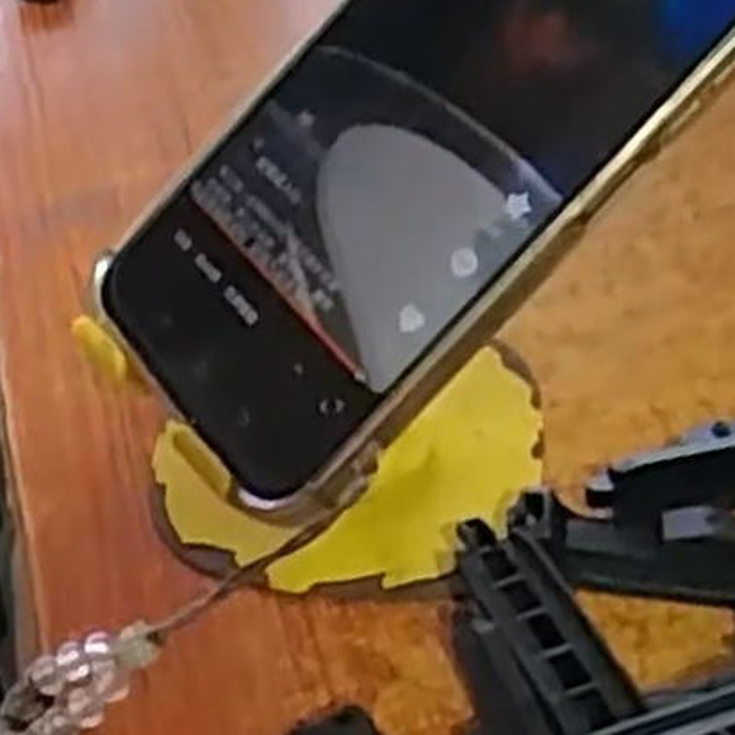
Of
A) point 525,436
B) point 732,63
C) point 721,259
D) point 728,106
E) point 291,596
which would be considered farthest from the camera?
point 728,106

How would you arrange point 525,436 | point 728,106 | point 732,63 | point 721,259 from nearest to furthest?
point 732,63
point 525,436
point 721,259
point 728,106

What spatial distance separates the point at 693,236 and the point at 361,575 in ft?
0.504

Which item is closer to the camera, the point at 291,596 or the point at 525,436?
the point at 291,596

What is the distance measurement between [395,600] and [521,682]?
4.3 centimetres

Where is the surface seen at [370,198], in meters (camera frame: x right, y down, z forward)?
(0.001, -0.034, 0.292)

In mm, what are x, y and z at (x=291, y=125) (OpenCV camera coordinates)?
(-16, -52, 307)

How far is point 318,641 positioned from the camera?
31.5 centimetres

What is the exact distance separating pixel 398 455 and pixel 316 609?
4.4 centimetres

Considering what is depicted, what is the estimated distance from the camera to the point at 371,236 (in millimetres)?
289

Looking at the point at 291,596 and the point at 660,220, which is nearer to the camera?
the point at 291,596

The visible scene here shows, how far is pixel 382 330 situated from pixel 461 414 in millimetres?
80

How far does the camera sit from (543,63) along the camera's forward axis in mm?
287

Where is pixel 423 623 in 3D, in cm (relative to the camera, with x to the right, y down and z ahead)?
(1.2, 5.5, 31.8)

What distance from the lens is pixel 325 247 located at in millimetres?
296

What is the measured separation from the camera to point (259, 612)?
0.320 m

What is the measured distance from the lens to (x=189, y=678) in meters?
0.309

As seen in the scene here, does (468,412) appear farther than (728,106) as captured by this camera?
No

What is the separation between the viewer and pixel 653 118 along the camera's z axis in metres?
0.269

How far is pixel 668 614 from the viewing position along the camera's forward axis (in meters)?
0.319

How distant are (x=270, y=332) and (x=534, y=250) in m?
0.058

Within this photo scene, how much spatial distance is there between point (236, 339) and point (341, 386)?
0.093ft

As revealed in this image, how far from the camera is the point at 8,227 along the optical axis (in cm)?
41.9
